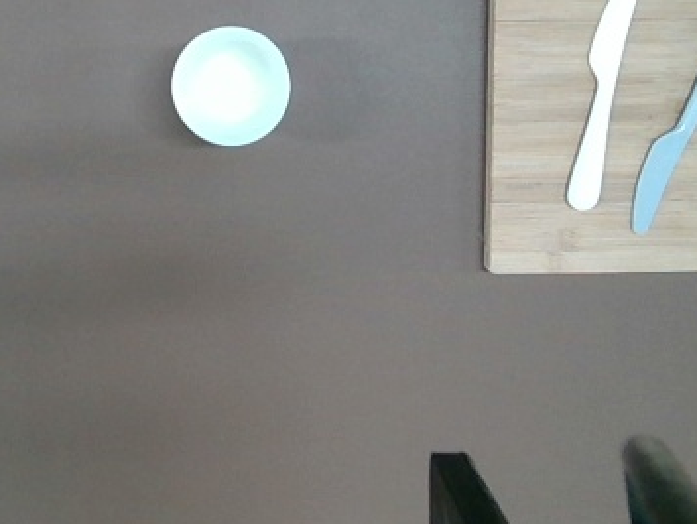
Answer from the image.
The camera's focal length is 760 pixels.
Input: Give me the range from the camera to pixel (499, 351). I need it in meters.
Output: 0.617 meters
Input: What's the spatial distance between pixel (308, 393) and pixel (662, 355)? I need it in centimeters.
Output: 27.5 centimeters
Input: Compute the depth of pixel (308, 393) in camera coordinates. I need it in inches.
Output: 24.1 inches
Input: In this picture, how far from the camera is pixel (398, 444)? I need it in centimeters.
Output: 62.8 centimeters
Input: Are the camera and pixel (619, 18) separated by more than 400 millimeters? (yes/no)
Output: yes
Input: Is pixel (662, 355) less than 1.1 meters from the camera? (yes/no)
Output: yes
